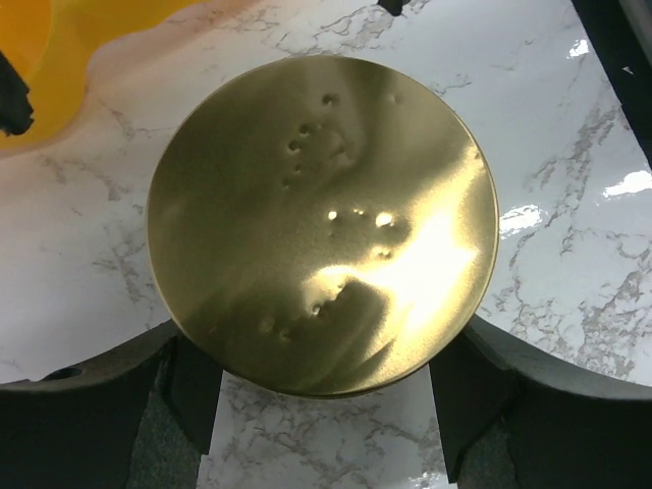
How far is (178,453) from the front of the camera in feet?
0.310

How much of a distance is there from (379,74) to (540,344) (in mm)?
116

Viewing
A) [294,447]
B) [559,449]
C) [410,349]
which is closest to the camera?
[559,449]

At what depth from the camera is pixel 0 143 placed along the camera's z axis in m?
0.144

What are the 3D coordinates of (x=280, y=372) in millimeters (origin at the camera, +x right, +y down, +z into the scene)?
(-11, 27, 84)

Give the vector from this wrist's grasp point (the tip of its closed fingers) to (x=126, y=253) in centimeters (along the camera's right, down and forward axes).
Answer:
(-8.0, -1.6, 1.0)

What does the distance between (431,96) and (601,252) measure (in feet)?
0.349

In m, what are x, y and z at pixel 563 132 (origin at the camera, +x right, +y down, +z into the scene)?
(0.097, -0.047, 0.165)

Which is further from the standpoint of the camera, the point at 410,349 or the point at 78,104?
the point at 78,104

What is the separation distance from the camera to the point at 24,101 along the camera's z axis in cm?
9.0

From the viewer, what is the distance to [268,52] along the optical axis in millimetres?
174

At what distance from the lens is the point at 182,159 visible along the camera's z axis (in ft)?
0.313

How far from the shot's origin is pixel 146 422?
3.10 inches

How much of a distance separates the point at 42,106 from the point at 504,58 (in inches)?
7.20

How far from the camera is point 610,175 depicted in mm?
162

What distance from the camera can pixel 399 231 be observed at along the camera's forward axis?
3.61 inches

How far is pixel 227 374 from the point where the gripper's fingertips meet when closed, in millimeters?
48

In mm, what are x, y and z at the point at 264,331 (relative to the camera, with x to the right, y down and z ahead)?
(-15, 18, 86)

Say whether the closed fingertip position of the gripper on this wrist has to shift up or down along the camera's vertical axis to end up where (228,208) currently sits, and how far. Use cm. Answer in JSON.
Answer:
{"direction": "up", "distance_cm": 2.7}

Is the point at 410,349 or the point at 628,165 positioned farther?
the point at 628,165

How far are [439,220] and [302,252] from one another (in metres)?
0.033

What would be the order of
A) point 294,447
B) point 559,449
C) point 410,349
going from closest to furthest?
1. point 559,449
2. point 410,349
3. point 294,447

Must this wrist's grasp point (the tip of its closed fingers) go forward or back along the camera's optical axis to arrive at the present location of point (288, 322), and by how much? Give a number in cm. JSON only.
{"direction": "back", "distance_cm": 6.3}

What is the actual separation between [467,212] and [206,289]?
0.062m

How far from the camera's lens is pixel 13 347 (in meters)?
0.153

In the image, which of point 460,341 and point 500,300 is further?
point 500,300

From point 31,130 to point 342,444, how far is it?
0.532 feet
